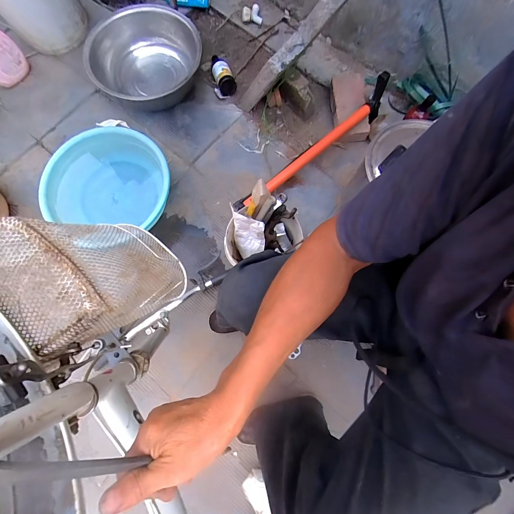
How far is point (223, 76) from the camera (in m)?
0.944
